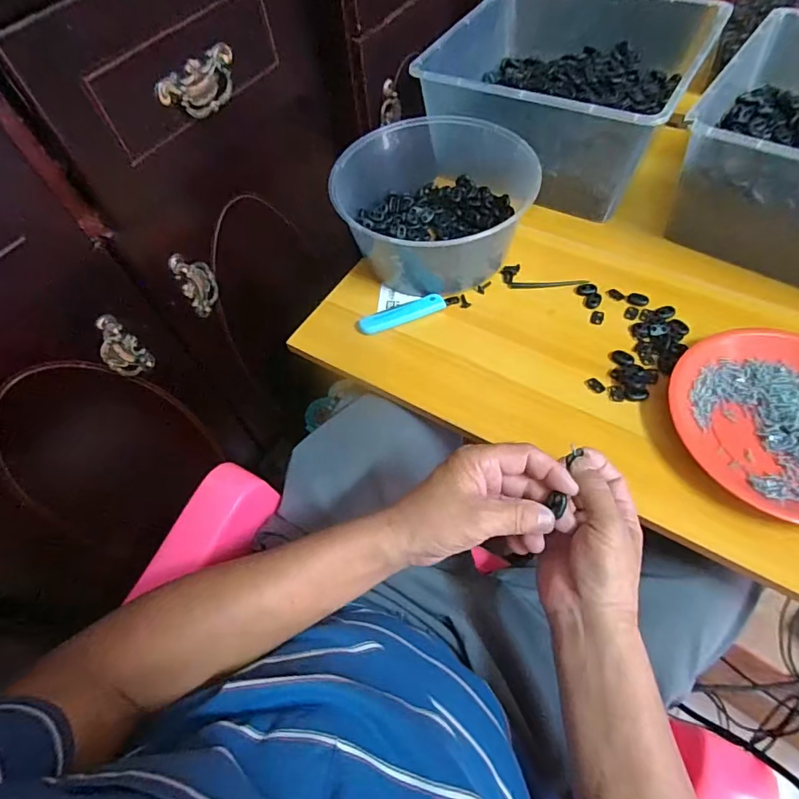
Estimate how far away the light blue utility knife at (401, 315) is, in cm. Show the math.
Edges: (357, 330), (445, 300)
Actual size parallel to the image plane ≈ 10.6 cm
Apparent size = √((445 − 357)² + (330 − 300)²) = 93 px
Focal length ≈ 480 px
Distance from the camera = focal length × actual size / apparent size = 480 × 10.6 / 93 = 54.7 cm
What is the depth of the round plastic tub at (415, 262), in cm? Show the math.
Edges: (328, 189), (540, 189)
Actual size parallel to the image plane ≈ 25.3 cm
Apparent size = 540 − 328 = 212 px
Distance from the camera = focal length × actual size / apparent size = 480 × 25.3 / 212 = 57.3 cm
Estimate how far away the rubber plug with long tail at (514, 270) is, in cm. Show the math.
Edges: (501, 277), (590, 282)
Actual size parallel to the image plane ≈ 10.5 cm
Apparent size = √((590 − 501)² + (282 − 277)²) = 89 px
Distance from the camera = focal length × actual size / apparent size = 480 × 10.5 / 89 = 56.6 cm
